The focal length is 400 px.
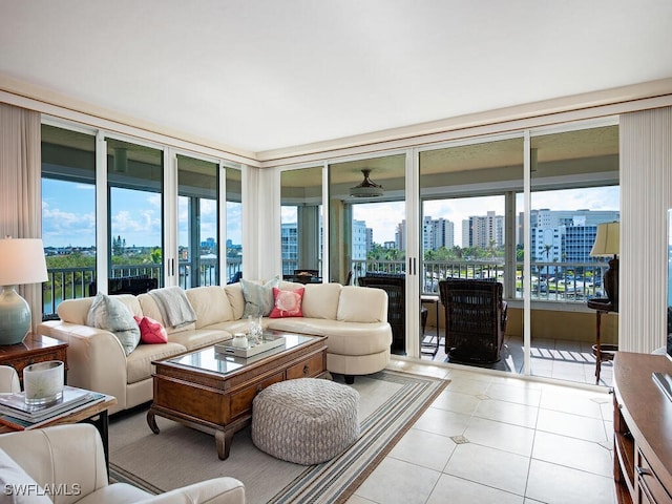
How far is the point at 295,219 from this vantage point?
5859 millimetres

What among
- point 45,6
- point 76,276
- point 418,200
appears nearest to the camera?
point 45,6

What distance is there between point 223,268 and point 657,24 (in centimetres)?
489

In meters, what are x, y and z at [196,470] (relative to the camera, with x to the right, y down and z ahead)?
(-0.82, 1.29, 2.36)

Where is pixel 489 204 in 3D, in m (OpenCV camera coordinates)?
(1.74, -0.54, 4.53)

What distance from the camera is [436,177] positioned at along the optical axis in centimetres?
483

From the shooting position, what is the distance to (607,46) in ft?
8.72

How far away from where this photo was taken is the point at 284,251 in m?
5.93

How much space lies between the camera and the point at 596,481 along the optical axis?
2.27m

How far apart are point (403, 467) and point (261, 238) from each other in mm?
4162

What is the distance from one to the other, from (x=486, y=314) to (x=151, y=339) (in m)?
3.33

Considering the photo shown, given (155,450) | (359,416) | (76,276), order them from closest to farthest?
1. (155,450)
2. (359,416)
3. (76,276)

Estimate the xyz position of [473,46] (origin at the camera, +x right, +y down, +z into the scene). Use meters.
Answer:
(0.91, -1.36, 2.66)

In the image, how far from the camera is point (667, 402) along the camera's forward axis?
66.4 inches

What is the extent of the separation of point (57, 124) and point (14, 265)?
1.59 m

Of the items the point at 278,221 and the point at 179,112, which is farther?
the point at 278,221

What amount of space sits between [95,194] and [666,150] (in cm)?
524

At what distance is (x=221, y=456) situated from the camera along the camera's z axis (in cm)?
248

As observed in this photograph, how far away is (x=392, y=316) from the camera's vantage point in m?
4.91

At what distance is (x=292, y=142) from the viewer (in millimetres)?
5191

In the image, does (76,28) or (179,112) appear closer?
(76,28)

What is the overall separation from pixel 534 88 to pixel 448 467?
3038mm

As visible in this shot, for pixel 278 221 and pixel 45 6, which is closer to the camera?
pixel 45 6
